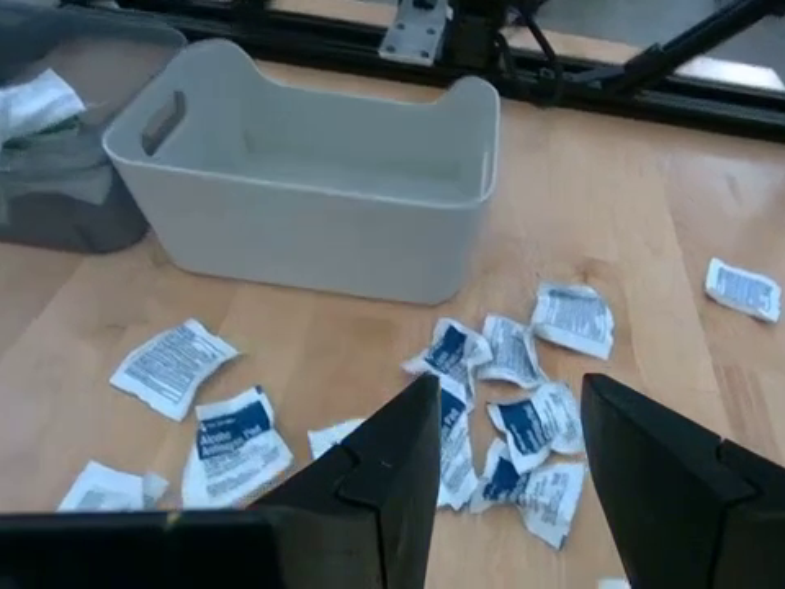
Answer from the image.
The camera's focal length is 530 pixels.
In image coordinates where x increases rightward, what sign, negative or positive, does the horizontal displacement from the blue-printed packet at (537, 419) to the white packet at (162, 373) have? negative
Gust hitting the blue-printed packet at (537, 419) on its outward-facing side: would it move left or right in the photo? left
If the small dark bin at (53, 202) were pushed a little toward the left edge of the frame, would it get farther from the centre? yes
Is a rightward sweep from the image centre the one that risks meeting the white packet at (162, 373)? no
